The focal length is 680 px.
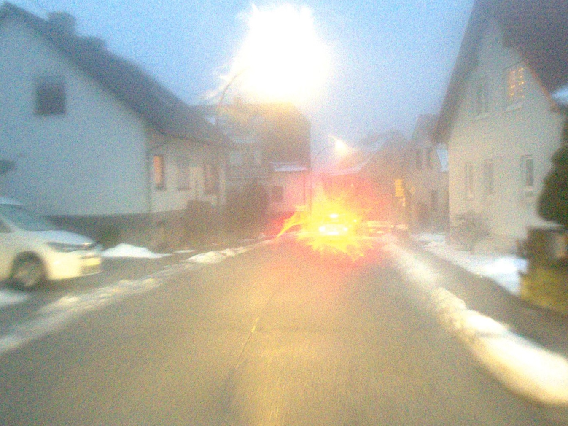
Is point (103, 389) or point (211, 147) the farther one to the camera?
point (211, 147)

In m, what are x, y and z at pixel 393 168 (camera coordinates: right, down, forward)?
(10.90, -4.19, 67.69)

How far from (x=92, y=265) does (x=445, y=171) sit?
755 inches

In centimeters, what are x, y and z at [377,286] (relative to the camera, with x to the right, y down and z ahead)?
(202, 151, 1472)

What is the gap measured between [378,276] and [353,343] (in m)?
8.36

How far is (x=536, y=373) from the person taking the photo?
6.45m

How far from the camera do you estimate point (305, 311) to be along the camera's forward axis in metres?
10.9

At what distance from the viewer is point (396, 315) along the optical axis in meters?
10.5

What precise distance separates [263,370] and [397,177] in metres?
62.2

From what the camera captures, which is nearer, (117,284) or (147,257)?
(117,284)

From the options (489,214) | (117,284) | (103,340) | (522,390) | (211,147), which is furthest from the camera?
(211,147)

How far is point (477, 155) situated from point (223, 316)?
18072 millimetres

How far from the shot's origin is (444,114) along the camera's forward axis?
28440 millimetres

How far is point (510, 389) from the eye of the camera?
6211mm

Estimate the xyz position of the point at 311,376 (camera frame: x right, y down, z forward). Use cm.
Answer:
(28, 154, 674)

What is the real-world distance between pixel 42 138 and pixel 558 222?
796 inches

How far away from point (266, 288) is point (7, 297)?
197 inches

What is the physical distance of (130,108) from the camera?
80.2 feet

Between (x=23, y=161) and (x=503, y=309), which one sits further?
(x=23, y=161)

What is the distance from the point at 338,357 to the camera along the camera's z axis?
7454 millimetres

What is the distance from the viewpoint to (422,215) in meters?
50.3

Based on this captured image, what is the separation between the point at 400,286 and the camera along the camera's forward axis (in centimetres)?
1467

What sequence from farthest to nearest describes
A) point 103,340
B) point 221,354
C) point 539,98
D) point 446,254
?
point 446,254 → point 539,98 → point 103,340 → point 221,354
